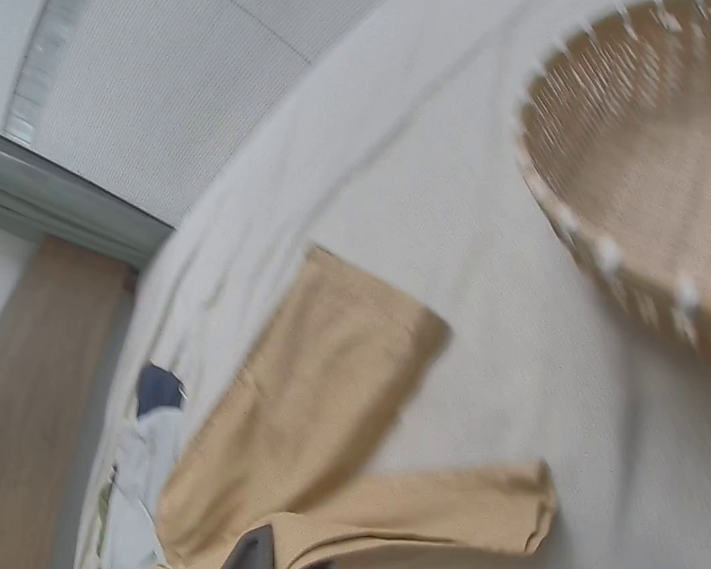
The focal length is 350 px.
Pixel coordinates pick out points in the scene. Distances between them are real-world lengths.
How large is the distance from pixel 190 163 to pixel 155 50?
0.424m

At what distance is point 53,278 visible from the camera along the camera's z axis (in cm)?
102.8

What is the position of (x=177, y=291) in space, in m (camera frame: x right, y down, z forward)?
(-0.476, 0.008, 0.870)

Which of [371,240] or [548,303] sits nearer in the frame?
[548,303]

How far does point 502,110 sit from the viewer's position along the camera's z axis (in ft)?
1.169

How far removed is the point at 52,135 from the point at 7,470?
1.205 metres

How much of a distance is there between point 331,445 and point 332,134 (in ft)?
1.726

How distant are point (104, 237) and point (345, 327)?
133.6 centimetres

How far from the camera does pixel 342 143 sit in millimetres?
571

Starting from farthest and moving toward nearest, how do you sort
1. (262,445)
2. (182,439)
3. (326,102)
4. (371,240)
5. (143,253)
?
(143,253) → (326,102) → (182,439) → (371,240) → (262,445)

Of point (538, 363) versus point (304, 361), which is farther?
point (304, 361)

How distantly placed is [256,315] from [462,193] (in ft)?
1.072

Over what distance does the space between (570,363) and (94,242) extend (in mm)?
1575

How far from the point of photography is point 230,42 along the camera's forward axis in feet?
3.230

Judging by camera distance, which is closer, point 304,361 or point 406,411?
point 406,411

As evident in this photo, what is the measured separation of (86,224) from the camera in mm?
1141

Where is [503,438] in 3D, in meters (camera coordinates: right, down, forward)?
(0.101, 0.096, 0.213)

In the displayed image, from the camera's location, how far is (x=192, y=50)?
3.173 ft

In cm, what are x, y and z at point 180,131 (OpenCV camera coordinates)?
(-59.3, -57.3, 112.8)

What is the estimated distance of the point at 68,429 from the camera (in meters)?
0.781

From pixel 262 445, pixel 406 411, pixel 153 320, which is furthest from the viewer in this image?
pixel 153 320

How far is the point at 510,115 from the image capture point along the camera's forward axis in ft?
1.132

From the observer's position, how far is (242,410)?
38.4 centimetres
